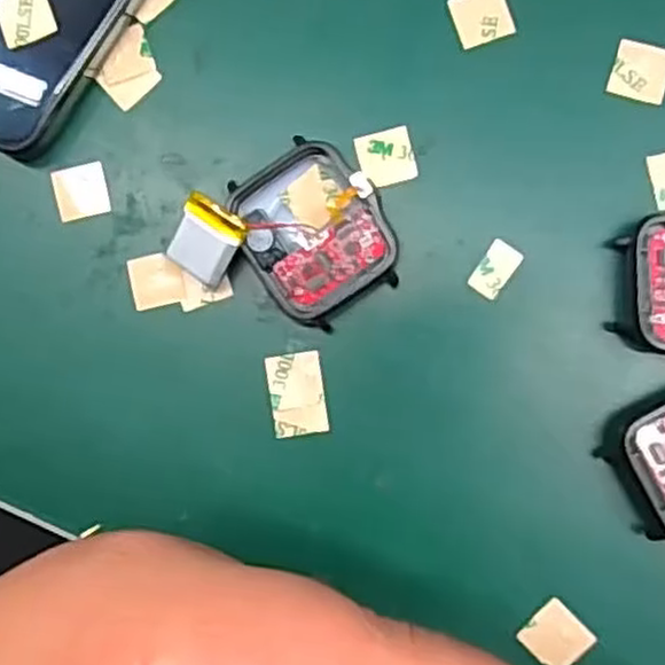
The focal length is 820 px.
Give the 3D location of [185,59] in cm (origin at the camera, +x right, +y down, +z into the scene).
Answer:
(-4.4, -8.1, 23.7)

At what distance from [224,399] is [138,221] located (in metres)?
0.058

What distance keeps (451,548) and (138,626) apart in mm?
130

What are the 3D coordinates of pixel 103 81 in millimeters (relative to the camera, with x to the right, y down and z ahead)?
(-67, -74, 236)

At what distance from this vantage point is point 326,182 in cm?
23.2

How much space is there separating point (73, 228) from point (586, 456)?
16.0 centimetres

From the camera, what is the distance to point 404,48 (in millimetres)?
234

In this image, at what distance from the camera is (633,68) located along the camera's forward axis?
22.9 cm

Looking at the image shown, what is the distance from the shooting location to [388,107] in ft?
0.765

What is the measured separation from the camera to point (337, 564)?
232mm

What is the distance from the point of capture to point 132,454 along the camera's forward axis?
238mm

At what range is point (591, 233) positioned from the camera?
0.231 metres

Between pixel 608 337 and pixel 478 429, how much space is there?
0.044 metres

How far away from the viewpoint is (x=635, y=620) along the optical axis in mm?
230

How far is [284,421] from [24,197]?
102 mm

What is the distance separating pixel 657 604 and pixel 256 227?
0.149 meters

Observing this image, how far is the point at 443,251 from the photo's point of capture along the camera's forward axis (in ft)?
0.765

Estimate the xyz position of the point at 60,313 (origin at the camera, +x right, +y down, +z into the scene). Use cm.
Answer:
(-8.0, -0.6, 23.9)
